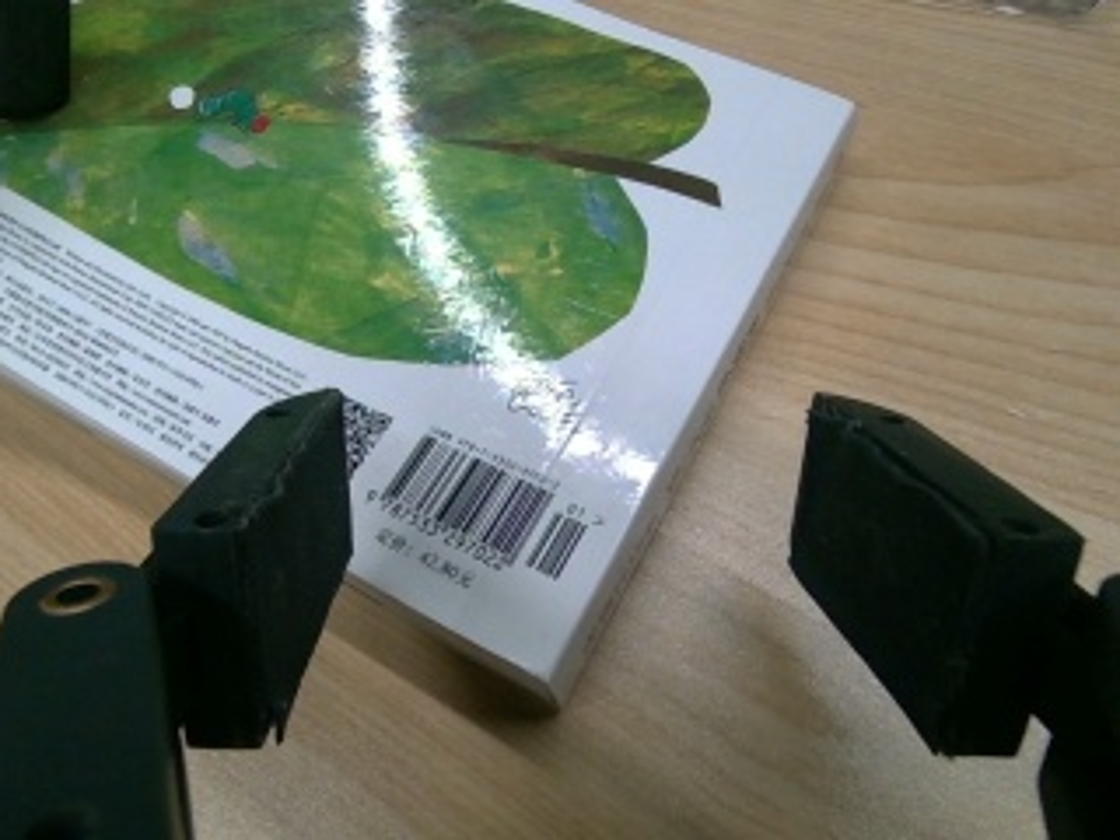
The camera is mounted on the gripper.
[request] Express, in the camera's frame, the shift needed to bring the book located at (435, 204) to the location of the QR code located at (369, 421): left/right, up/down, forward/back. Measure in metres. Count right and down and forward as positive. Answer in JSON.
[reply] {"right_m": -0.007, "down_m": 0.041, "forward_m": -0.028}
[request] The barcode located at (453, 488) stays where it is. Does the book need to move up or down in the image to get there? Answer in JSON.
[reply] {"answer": "down"}
